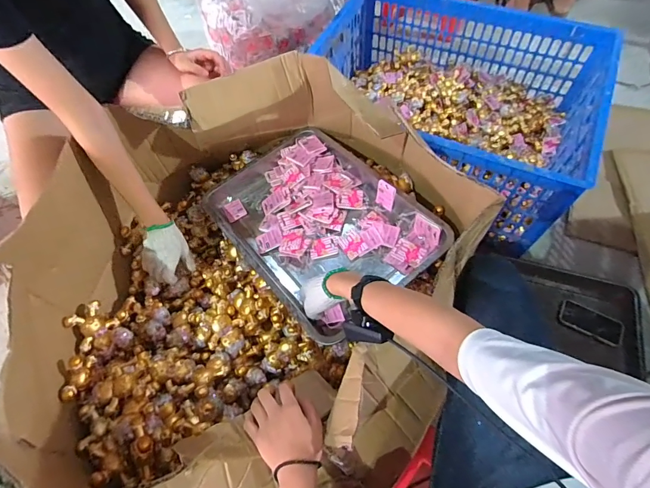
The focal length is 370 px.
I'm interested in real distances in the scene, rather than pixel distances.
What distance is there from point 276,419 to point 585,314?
3.210 ft

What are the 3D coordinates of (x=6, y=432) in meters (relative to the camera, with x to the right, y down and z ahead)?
(-0.377, 0.223, 0.440)

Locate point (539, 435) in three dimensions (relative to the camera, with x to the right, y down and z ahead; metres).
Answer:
(0.172, 0.153, 0.299)

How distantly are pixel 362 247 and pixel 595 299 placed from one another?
30.58 inches

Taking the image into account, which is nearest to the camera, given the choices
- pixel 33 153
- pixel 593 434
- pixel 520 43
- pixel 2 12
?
pixel 593 434

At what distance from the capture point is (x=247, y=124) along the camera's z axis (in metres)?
0.82

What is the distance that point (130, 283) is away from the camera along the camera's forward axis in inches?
33.62

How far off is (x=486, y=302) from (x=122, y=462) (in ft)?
2.01

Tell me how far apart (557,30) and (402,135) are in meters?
0.69

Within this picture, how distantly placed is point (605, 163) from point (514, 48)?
1.593 feet

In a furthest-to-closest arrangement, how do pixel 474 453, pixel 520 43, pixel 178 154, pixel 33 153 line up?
pixel 520 43
pixel 178 154
pixel 33 153
pixel 474 453

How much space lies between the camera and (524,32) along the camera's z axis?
3.699 feet

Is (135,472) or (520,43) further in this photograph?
(520,43)

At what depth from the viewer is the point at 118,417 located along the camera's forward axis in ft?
2.08

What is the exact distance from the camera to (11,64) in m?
0.55

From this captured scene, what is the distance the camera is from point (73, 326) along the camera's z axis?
69.0 cm

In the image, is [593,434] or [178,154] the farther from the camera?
[178,154]

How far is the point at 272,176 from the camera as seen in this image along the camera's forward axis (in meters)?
0.90

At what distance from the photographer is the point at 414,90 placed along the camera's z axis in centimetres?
120.3

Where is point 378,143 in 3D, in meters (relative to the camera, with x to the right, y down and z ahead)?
(0.131, -0.243, 0.900)

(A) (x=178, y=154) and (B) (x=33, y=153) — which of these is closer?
(B) (x=33, y=153)

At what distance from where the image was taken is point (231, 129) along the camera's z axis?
2.673ft

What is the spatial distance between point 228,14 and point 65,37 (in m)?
0.71
